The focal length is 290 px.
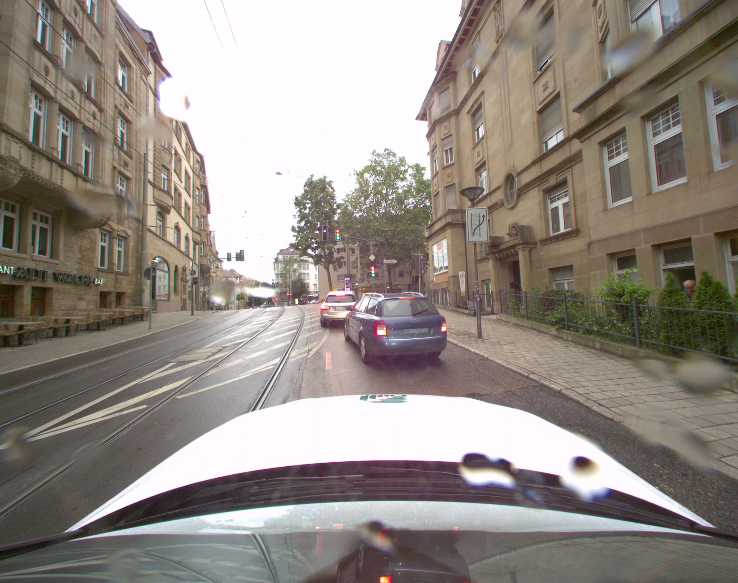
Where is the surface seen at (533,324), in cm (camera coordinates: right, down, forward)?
(523, 102, 891)

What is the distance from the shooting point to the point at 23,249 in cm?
1110

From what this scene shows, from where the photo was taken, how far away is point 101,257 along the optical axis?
1600cm

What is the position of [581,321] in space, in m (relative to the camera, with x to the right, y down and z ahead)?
(5.61, 0.76, 7.38)

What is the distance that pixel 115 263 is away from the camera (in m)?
16.9

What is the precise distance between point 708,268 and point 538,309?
165 inches

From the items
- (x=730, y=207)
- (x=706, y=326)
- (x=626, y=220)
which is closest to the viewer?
(x=706, y=326)

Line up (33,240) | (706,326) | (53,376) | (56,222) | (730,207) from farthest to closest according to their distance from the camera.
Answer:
(56,222) → (33,240) → (53,376) → (730,207) → (706,326)

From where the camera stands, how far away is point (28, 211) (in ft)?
36.7

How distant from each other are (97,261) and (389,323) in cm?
1728

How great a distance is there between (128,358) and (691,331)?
11910 mm

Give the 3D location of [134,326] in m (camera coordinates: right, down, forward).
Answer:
(-11.53, 1.72, 14.76)

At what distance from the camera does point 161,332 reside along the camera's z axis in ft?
43.2

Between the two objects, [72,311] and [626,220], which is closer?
[626,220]

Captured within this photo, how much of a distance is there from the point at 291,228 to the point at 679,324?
56117mm

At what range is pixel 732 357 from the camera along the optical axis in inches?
150

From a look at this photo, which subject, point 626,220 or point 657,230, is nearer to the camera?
point 657,230

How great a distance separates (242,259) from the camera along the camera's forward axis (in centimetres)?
3312

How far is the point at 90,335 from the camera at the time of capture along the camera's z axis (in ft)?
39.3

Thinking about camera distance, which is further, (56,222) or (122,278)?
(122,278)

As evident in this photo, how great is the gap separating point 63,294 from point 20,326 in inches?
95.2

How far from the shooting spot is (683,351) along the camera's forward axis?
15.1ft

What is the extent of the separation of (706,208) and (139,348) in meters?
14.9
